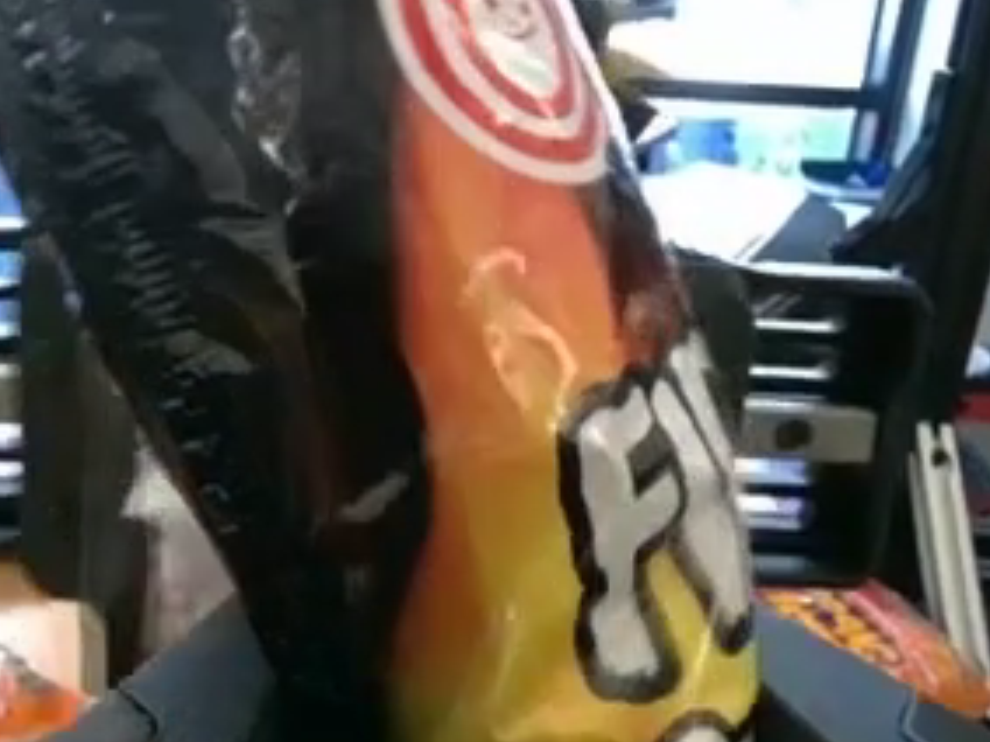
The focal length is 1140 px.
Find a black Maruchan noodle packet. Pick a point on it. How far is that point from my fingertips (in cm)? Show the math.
Where the fingertips would meet: pixel (472, 591), depth ≈ 11.0 cm
Black Maruchan noodle packet: pixel (243, 1), depth ≈ 7.0 cm
Forward = object depth - fingertip depth = 7.0 - 11.0 = -4.0 cm
Right of the fingertips ≈ -1.8 cm
Down from the fingertips ≈ -4.3 cm
Total distance = √(forward² + right² + down²) = √((-4.0)² + (-1.8)² + (-4.3)²) = 6.1 cm
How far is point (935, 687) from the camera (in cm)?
52.2
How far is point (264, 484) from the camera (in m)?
0.074
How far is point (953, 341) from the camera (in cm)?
58.5
